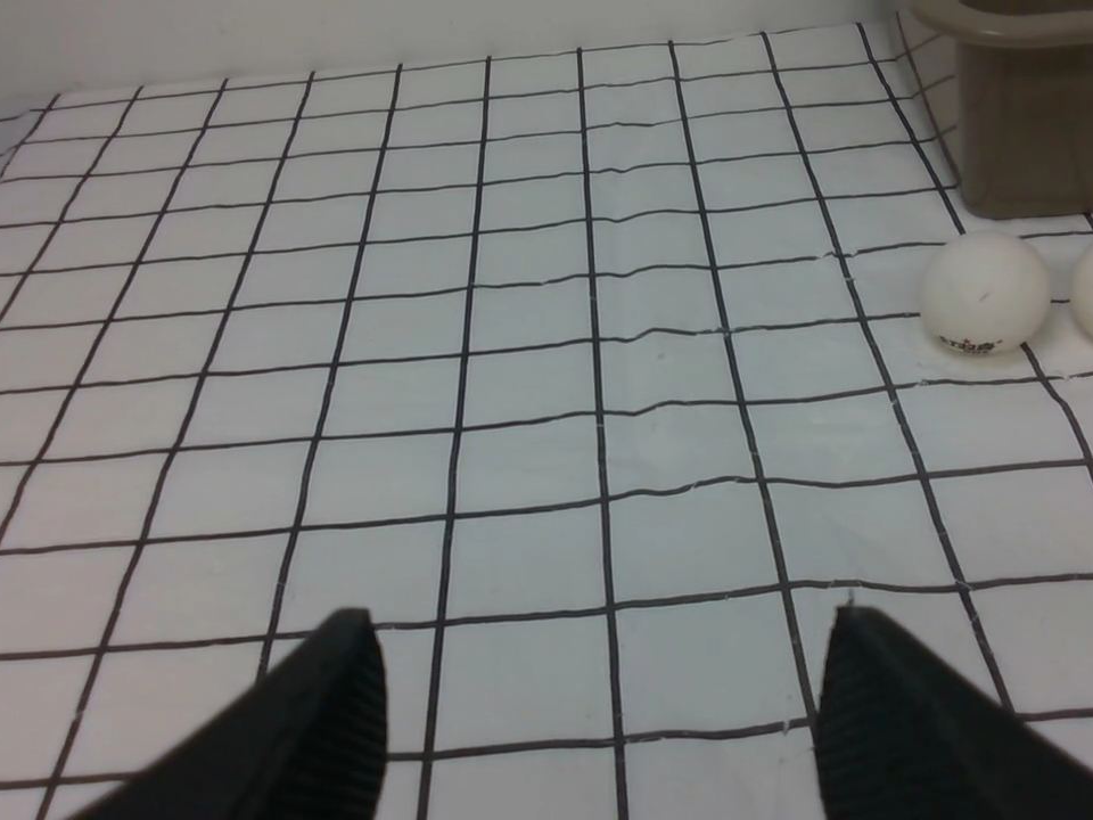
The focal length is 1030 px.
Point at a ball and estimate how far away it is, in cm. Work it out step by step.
Pixel: (988, 283)
Opposite edges: (982, 353), (989, 231)
Size in the image = sqrt((989 - 982)**2 + (353 - 231)**2) = 122 px
True size ~ 3.9 cm
Distance = focal length * true size / size in the image = 1030 * 3.9 / 122 = 32.9 cm
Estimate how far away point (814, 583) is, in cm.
28.2
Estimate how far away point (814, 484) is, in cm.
30.9
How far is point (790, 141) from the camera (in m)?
0.460
